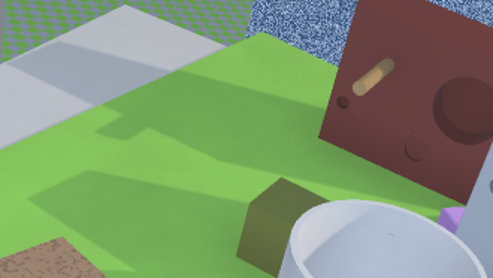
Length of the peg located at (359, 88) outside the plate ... 0.050 m
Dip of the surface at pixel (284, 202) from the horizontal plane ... 0°
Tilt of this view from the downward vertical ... 60°
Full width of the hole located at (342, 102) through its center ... 0.009 m
